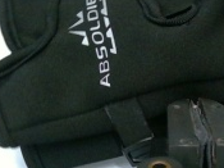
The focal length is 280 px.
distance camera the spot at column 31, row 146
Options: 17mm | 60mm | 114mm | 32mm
114mm
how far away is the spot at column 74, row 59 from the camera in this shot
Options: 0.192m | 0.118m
0.118m
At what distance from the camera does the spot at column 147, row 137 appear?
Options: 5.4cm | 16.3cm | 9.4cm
9.4cm
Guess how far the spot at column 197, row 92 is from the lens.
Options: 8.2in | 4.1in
4.1in
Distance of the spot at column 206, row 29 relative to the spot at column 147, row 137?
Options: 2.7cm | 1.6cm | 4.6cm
4.6cm
